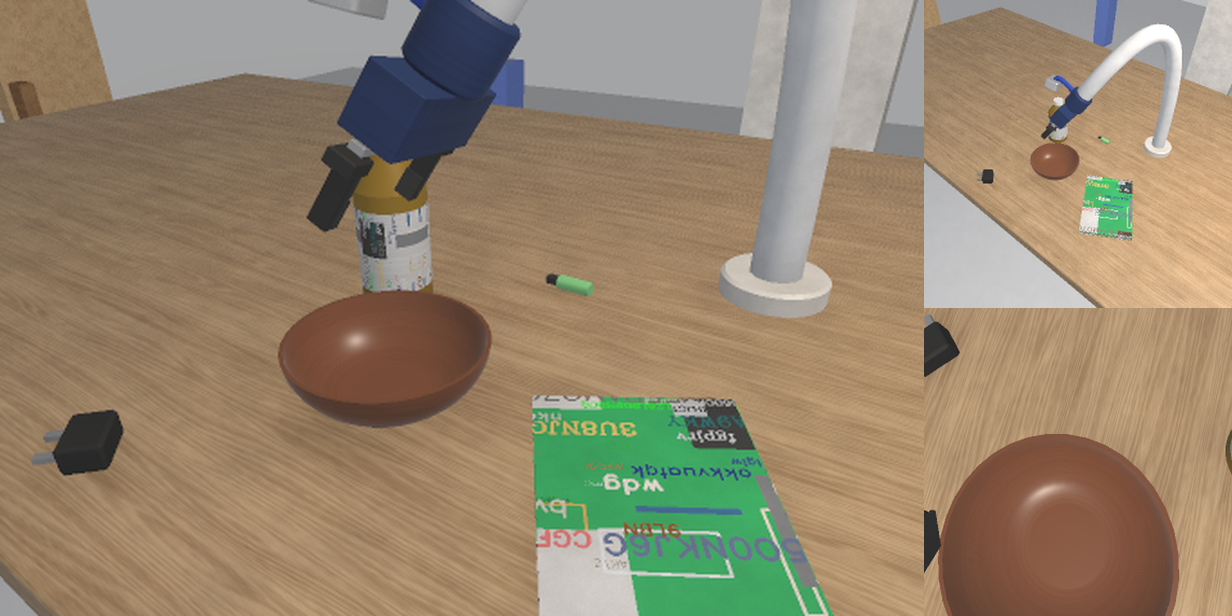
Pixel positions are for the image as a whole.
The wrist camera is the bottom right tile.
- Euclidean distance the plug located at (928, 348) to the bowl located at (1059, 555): 19.3 centimetres
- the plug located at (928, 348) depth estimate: 26.2 centimetres
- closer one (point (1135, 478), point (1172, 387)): point (1135, 478)
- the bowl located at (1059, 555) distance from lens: 24.4 centimetres
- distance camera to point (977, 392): 27.3 centimetres
